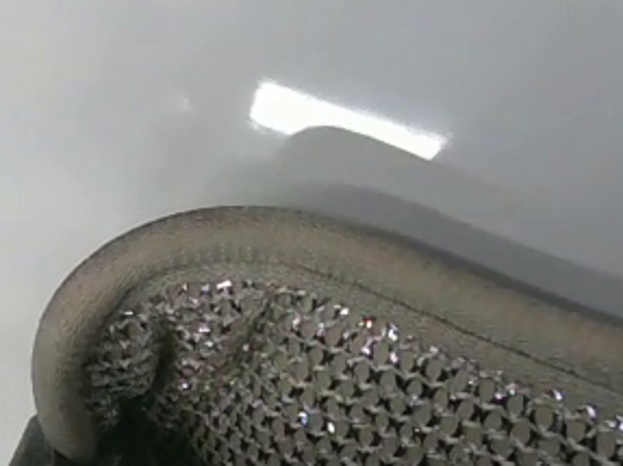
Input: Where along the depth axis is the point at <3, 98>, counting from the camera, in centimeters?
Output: Around 13.8cm.
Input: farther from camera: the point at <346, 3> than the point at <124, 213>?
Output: No.
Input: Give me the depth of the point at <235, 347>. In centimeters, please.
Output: Around 12.2cm.
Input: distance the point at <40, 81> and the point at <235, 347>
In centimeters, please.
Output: Around 4.8cm.
